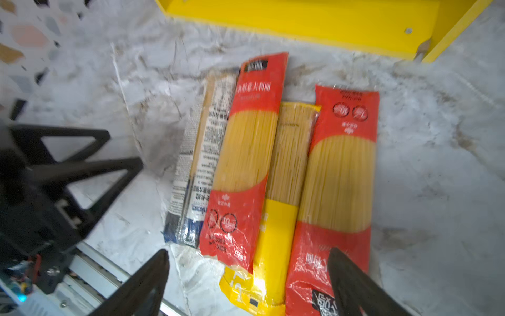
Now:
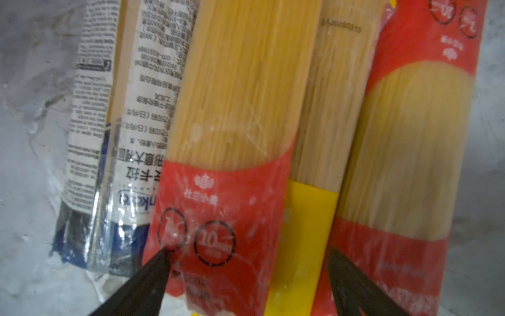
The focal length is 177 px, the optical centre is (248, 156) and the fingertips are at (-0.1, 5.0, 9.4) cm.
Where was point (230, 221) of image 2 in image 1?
[235, 213]
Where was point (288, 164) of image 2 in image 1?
[262, 189]
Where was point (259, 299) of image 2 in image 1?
[247, 250]
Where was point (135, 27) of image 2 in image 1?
[202, 137]
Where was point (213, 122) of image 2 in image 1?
[230, 172]
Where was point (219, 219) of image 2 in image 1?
[230, 212]
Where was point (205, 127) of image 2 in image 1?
[227, 174]
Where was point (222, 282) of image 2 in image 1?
[230, 240]
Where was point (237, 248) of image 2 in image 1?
[237, 225]
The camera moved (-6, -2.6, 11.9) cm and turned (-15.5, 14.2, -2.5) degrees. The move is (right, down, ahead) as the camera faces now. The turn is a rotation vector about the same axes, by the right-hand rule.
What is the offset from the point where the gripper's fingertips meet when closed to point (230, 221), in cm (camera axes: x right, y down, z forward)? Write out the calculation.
Match in image 1: (235, 213)
Lens distortion: small
With the camera's turn undone = (235, 213) rotated by (15.5, -14.2, 2.5) degrees = (189, 163)
Parallax in y = 163 - 221 = -58 px
Pixels from centre = 163 - 156 = 7 px
Depth = (focal length * move down - pixels from centre * move ahead) / parallax = (177 * (-2.6) - 7 * 11.9) / (-58) = (-460.2 - 83.3) / (-58) = -543.5 / (-58) = 9.4 cm
Right of the camera: about -1.0 cm
Down from the camera: about 3.2 cm
Offset = (right, down, depth) - fingertips = (-1.0, 3.2, 9.4) - (-0.1, 5.0, 9.4) = (-0.9, -1.8, 0.0) cm
Between the fingers? maybe
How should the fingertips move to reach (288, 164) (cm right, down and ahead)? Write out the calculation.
Match in image 1: (262, 189)
Lens distortion: small
With the camera's turn undone = (262, 189) rotated by (15.5, -14.2, 2.5) degrees = (217, 140)
Parallax in x = 217 - 288 = -71 px
Pixels from centre = 217 - 248 = -31 px
Depth = (focal length * move right - pixels from centre * move ahead) / parallax = (177 * (-6) - (-31) * 11.9) / (-71) = (-1062 - (-368.9)) / (-71) = -693.1 / (-71) = 9.8 cm
Right of the camera = (x - centre x) * depth / focal length = (288 - 248) * 9.8 / 177 = 2.2 cm
Down from the camera = (y - centre y) * depth / focal length = (164 - 156) * 9.8 / 177 = 0.4 cm
Offset = (right, down, depth) - fingertips = (2.2, 0.4, 9.8) - (-0.1, 5.0, 9.4) = (2.3, -4.6, 0.4) cm
Between the fingers? no
